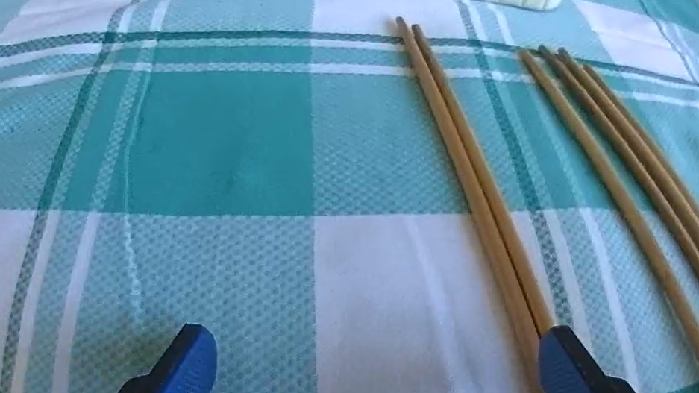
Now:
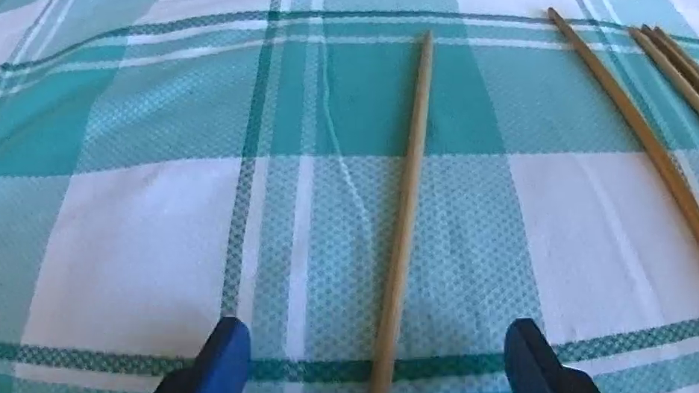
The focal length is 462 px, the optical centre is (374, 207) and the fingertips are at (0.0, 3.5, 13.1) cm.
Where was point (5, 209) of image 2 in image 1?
out of view
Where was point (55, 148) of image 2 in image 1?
out of view
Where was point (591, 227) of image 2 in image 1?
[403, 312]
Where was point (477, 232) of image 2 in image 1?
[255, 315]
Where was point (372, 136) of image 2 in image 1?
[165, 190]
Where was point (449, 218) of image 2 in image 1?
[225, 297]
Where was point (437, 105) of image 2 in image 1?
[247, 151]
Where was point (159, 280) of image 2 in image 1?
out of view
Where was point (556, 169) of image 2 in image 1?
[375, 235]
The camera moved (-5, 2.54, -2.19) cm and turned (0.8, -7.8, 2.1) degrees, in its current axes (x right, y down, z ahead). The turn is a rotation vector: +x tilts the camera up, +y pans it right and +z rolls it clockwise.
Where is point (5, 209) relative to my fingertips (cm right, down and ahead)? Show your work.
In image 1: out of view, so can't triangulate
Depth by eye ≈ 15.2 cm
Right of the camera ≈ -15.9 cm
Down from the camera ≈ 0.1 cm
Offset = (right, down, depth) − fingertips = (-15.9, 0.1, 15.2) − (0.0, 3.5, 13.1) = (-15.9, -3.4, 2.1) cm
Would the fingertips close on that exact spot? no
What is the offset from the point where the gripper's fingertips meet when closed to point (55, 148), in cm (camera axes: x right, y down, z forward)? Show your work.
In image 1: out of view, so can't triangulate
Depth by eye ≈ 17.1 cm
Right of the camera ≈ -14.4 cm
Down from the camera ≈ -2.6 cm
Offset = (right, down, depth) − fingertips = (-14.4, -2.6, 17.1) − (0.0, 3.5, 13.1) = (-14.4, -6.1, 4.0) cm
Would the fingertips close on that exact spot? no
